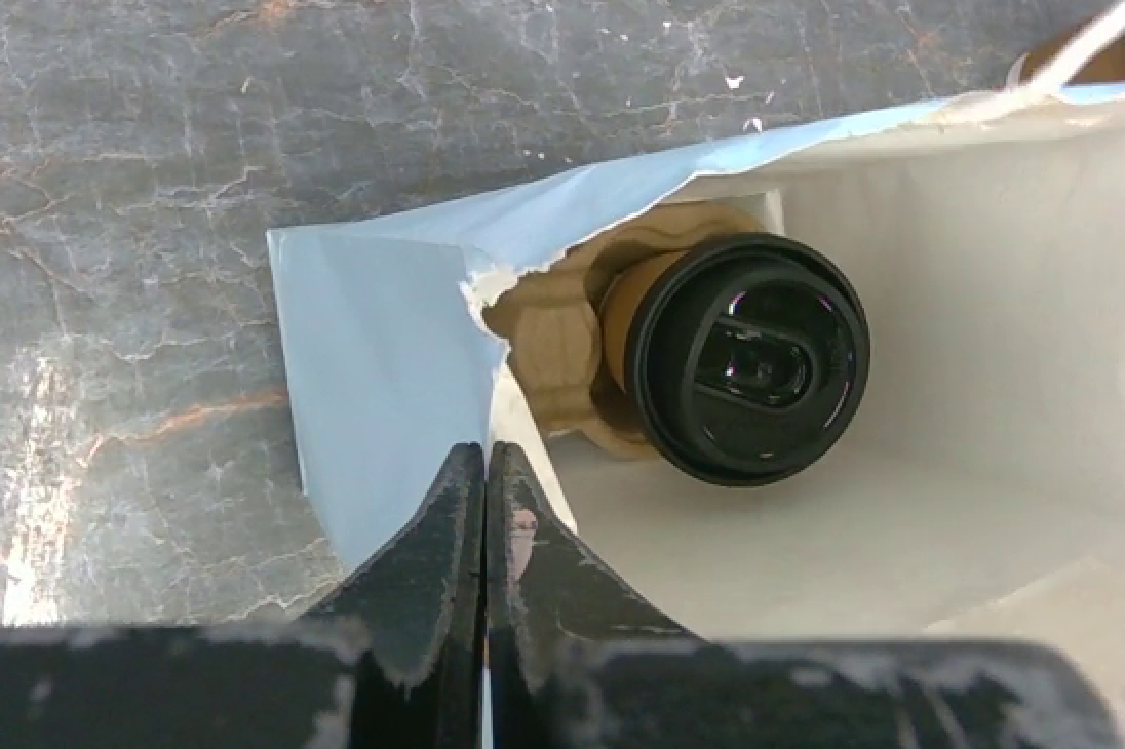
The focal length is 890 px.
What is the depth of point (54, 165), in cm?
34.9
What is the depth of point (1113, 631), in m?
0.213
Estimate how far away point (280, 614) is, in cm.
37.1
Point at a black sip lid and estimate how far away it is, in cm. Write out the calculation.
Location: (748, 360)
Opposite edges: (658, 448), (838, 268)
Apparent span = sqrt((838 - 658)^2 + (448 - 268)^2) = 255 px
Physical span ≈ 8.5 cm
Distance = focal length * physical span / apparent span = 890 * 8.5 / 255 = 29.7 cm
